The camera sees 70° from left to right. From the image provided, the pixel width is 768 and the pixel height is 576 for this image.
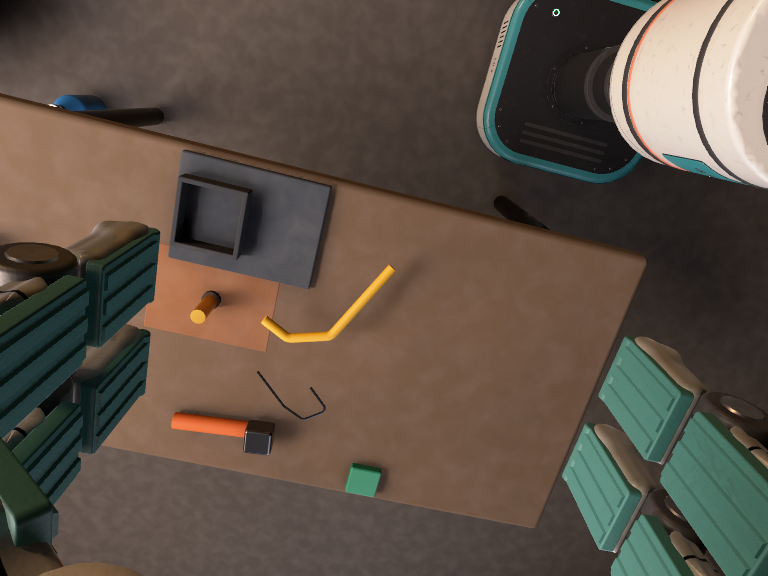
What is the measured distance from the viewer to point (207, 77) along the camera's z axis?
1601 mm

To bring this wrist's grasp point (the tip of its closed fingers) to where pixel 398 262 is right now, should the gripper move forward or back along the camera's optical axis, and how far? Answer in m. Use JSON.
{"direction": "forward", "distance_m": 0.789}

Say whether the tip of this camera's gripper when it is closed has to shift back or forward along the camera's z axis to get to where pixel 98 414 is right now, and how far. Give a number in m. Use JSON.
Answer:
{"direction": "back", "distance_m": 0.026}

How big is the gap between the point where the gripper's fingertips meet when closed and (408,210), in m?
0.775

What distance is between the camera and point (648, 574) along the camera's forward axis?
0.117m

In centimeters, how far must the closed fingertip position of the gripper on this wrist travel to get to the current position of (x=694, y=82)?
72.5

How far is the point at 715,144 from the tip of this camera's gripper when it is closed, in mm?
719

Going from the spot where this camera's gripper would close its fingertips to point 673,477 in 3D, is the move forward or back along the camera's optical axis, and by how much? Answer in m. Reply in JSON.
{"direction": "back", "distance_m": 0.033}

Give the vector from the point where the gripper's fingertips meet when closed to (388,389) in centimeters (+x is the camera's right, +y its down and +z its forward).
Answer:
(0.9, 16.7, 86.8)

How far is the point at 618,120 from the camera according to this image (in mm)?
945

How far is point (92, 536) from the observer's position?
83.99 inches

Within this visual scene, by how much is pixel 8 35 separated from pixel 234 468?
1402 mm

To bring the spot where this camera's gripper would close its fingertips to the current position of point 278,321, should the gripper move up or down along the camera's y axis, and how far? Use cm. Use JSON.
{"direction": "down", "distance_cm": 3.9}

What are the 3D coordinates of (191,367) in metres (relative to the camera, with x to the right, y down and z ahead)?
(-0.348, 0.144, 0.993)

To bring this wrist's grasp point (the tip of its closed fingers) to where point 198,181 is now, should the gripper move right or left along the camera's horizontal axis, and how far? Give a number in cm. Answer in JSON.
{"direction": "left", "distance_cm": 28.2}

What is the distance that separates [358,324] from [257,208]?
26.4cm

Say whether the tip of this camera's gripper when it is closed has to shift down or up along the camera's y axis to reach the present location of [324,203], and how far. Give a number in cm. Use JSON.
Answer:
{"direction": "up", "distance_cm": 15.7}

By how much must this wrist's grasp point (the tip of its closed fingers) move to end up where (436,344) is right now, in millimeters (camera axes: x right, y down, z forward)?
(95, 81, 840)

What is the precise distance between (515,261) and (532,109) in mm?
692

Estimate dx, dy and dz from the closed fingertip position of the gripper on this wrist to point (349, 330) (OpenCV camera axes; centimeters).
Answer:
(-6.0, 5.5, 82.8)
